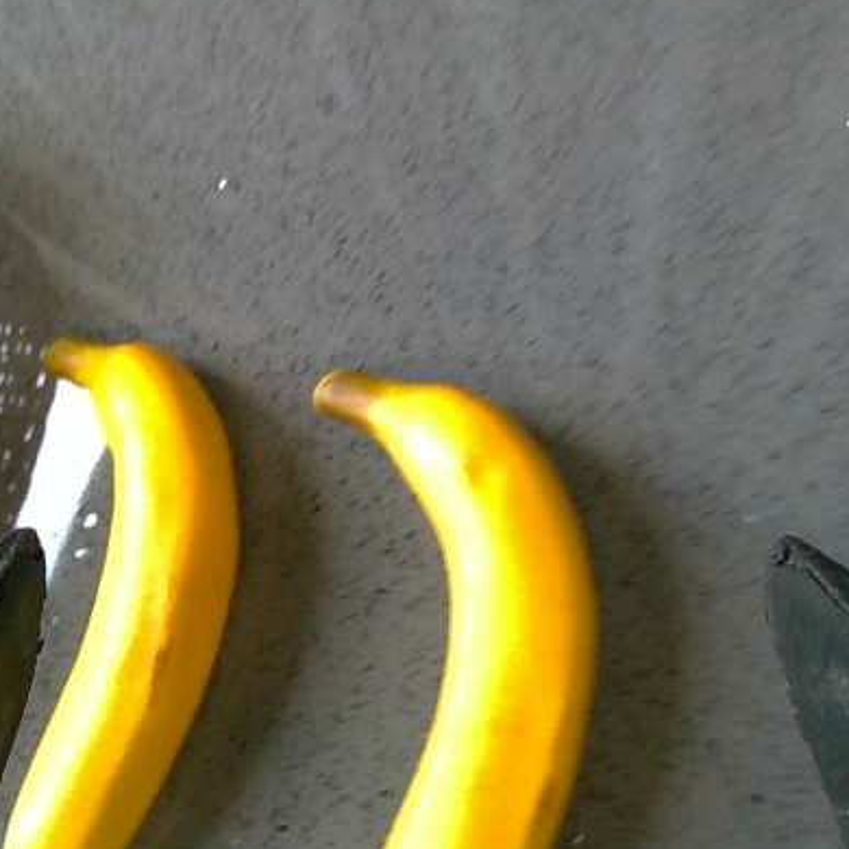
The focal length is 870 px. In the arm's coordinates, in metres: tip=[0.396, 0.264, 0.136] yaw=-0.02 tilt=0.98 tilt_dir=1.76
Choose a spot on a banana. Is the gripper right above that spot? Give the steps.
Banana: at (480, 813)
Where the gripper would land: (512, 667)
Error right in the image ≈ -0.010 m
Error up in the image ≈ -0.032 m
Image right, in the arm's axes = (cos(yaw), sin(yaw)) = (cos(-0.02), sin(-0.02)) = (1.000, -0.020)
Image up, in the arm's axes = (-sin(yaw), cos(yaw)) = (0.020, 1.000)
Move = error right × image right + error up × image up = -0.010 × (1.000, -0.020) + (-0.032) × (0.020, 1.000) = (-0.011, -0.032) m
Goal = tip + move = (0.396, 0.264) + (-0.011, -0.032) = (0.385, 0.232) m
Distance to move = √((-0.011)² + (-0.032)²) = 0.034 m
Lined up (within 0.02 m)? 0.034 ≥ 0.02, so no
